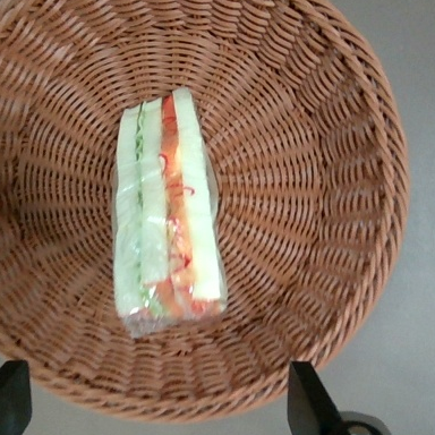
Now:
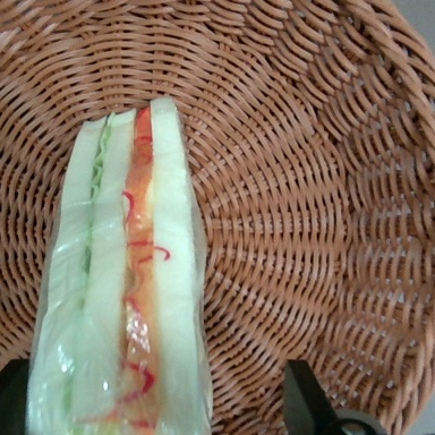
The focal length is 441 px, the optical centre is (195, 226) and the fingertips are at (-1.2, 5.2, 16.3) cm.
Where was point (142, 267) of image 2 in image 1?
[176, 199]
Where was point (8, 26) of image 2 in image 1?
[65, 43]
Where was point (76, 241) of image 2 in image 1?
[131, 187]
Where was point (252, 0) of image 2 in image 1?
[241, 13]
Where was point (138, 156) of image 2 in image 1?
[167, 131]
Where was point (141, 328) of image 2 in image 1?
[180, 230]
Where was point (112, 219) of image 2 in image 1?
[154, 171]
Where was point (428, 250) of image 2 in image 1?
[376, 187]
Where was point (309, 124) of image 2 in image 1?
[290, 101]
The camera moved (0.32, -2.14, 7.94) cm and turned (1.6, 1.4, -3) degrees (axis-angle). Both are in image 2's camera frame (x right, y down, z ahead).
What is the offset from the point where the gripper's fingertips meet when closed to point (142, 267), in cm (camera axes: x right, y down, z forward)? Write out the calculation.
Same point in image 1: (176, 199)
Lens distortion: small
Without the rotation = (176, 199) rotated by (-1.6, -1.4, 3) degrees = (166, 210)
Shift in y = 210 - 267 = -57 px
Pixels from centre = 210 - 226 = -16 px
Depth = (focal length * move down - pixels from centre * move ahead) / shift = (441 * (-2.14) - (-16) * 7.94) / (-57) = (-943.74 - (-127.04)) / (-57) = -816.7 / (-57) = 14.3 cm
Right of the camera = (x - centre x) * depth / focal length = (142 - 195) * 14.3 / 441 = -1.7 cm
Down from the camera = (y - centre y) * depth / focal length = (267 - 226) * 14.3 / 441 = 1.3 cm
From the fingertips = (right, down, depth) - fingertips = (-1.7, 1.3, 14.3) - (-1.2, 5.2, 16.3) = (-0.5, -3.9, -2.0) cm
Is that point where the fingertips would close? no
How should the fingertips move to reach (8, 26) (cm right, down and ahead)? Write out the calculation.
Same point in image 1: (65, 43)
Lens distortion: small
Without the rotation = (65, 43) rotated by (-1.6, -1.4, 3) degrees = (64, 49)
Shift in x = 64 - 8 = 56 px
Pixels from centre = 64 - 195 = -131 px
Depth = (focal length * move right - pixels from centre * move ahead) / shift = (441 * 0.32 - (-131) * 7.94) / 56 = (141.12 - (-1040.14)) / 56 = 1181.26 / 56 = 21.1 cm
Right of the camera = (x - centre x) * depth / focal length = (8 - 195) * 21.1 / 441 = -8.9 cm
Down from the camera = (y - centre y) * depth / focal length = (26 - 226) * 21.1 / 441 = -9.6 cm
From the fingertips = (right, down, depth) - fingertips = (-8.9, -9.6, 21.1) - (-1.2, 5.2, 16.3) = (-7.7, -14.8, 4.8) cm
Is that point where the fingertips would close? no
